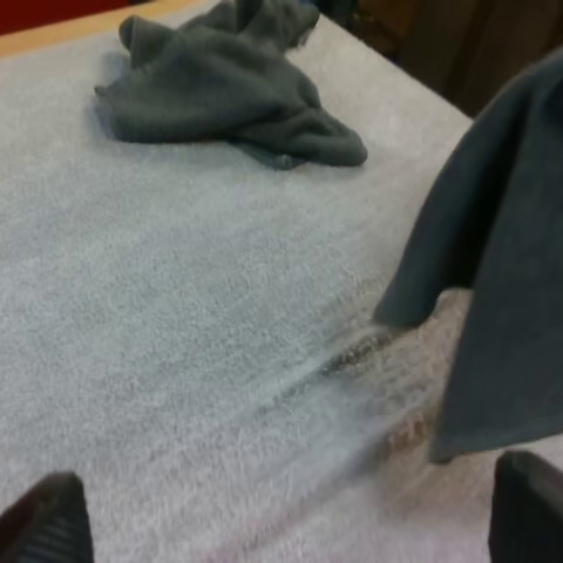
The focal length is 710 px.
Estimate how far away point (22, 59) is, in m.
0.67
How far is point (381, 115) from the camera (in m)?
0.71
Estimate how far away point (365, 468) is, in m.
0.45
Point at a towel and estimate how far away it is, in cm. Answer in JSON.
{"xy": [513, 223], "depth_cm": 32.1}
